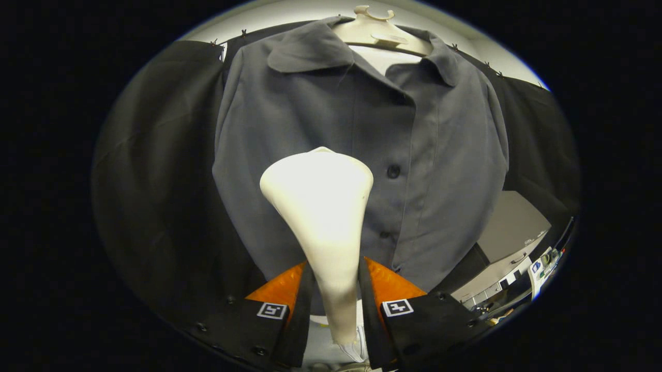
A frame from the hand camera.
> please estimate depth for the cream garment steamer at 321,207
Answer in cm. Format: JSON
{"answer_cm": 13}
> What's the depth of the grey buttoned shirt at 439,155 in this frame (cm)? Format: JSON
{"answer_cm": 20}
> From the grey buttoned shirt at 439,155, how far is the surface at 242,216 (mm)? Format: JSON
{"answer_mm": 294}
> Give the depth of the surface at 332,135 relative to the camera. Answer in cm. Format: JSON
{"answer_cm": 18}
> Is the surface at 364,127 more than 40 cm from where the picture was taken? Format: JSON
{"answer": false}
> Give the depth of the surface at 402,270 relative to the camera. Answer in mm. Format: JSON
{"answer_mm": 292}
